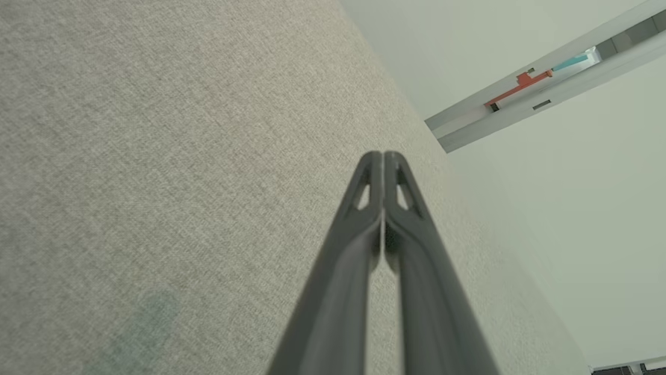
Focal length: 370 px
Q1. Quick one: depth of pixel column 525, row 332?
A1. Approximately 0.416 m.

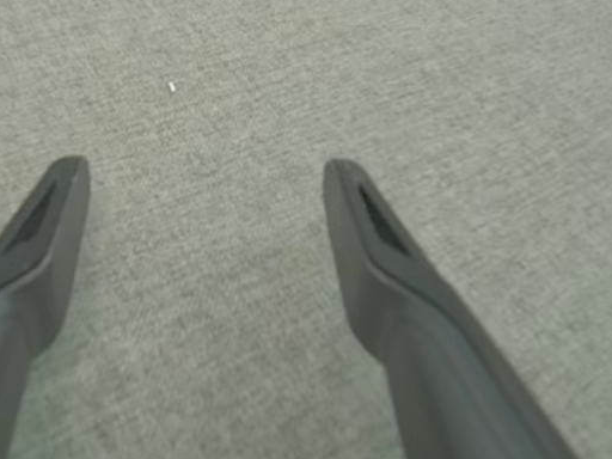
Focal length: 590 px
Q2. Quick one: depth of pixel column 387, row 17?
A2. Approximately 0.167 m.

